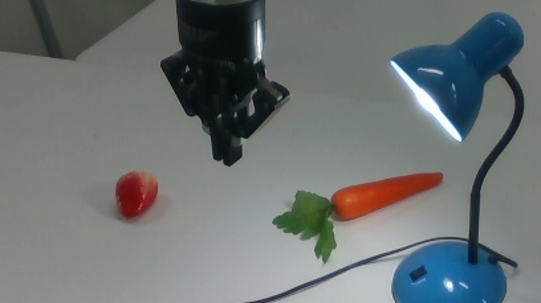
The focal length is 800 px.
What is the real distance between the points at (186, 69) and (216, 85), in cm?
5.0
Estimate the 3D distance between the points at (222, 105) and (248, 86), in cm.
3.6
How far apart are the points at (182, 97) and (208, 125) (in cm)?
3.6
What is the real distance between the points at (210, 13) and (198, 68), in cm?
7.4
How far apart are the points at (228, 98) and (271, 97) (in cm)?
4.0
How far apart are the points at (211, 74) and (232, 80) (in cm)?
2.4
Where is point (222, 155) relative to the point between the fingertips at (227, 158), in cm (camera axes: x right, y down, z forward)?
-0.5, -0.3, -0.2
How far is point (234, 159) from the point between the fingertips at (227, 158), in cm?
1.8
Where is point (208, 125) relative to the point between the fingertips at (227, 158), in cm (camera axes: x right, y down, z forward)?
-1.3, -3.2, -2.8
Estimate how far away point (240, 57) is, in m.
0.675
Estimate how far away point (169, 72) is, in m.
0.740
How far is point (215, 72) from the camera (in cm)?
70.9
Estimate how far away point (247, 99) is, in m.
0.736
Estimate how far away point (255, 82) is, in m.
0.694
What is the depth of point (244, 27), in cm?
66.2
